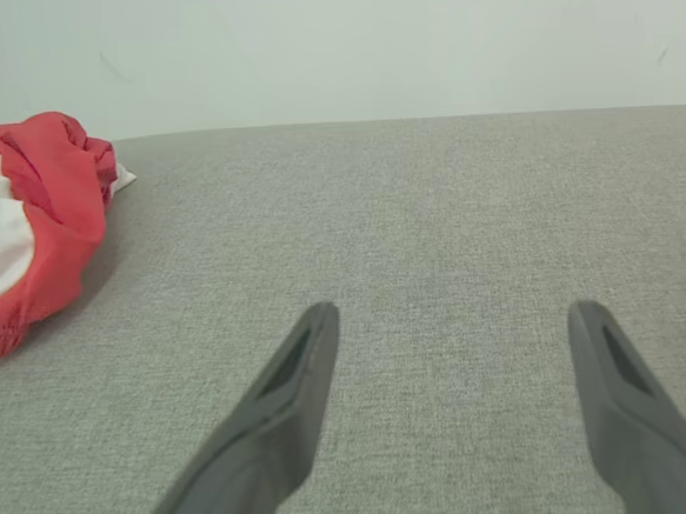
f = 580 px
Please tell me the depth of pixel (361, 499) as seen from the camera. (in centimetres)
I'd estimate 18.3 cm.
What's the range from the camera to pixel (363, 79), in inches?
It's about 24.8 in away.
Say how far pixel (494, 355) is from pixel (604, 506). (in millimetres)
Around 70 mm, point to point.
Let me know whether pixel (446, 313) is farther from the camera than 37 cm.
no
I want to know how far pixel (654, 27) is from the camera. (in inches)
Looks like 21.8 in.
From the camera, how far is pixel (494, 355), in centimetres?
Maybe 21.6 cm.
